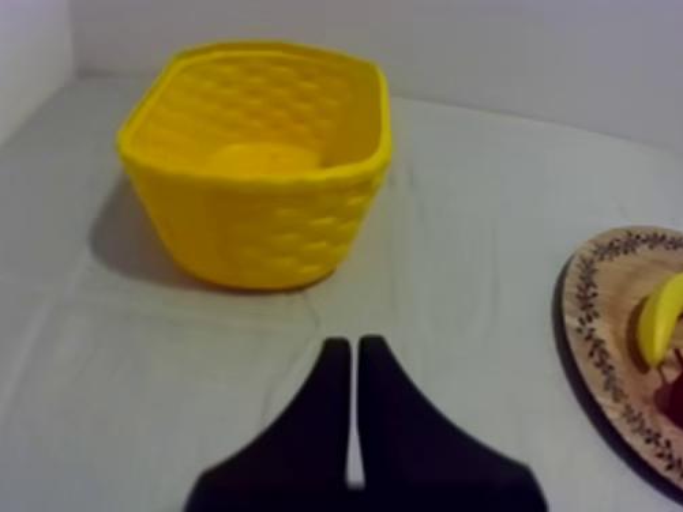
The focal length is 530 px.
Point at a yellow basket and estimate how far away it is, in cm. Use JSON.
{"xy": [256, 135], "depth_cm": 51.6}
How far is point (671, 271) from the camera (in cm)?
45.9
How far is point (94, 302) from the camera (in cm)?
36.6
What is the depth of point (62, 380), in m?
0.314
